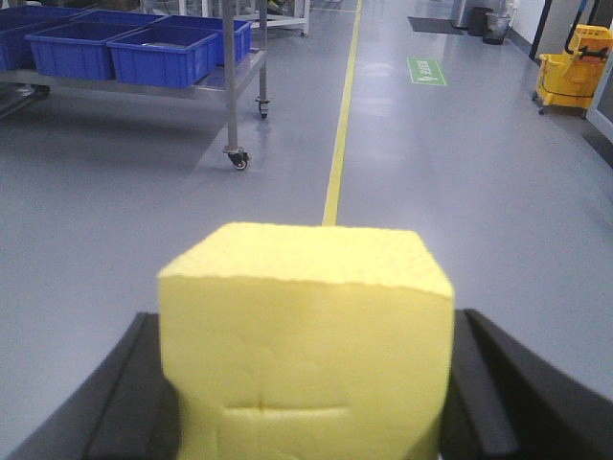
Which is the more faraway one, pixel 557,420 or pixel 502,270?
Pixel 502,270.
From where this photo was taken, how far away is pixel 166,262 in m?
Approx. 1.7 m.
For this image, is pixel 282,307 less than 0.2 m away from the camera? True or false?
True.
Pixel 93,33 and pixel 268,123: which of them is farther from the lens?
Pixel 268,123.
How far is pixel 332,185 from me, looking through this camera in m?
Approx. 2.2 m.
Next, the distance between pixel 282,307 and pixel 93,33. Report lengths in m.
Approx. 2.7 m.
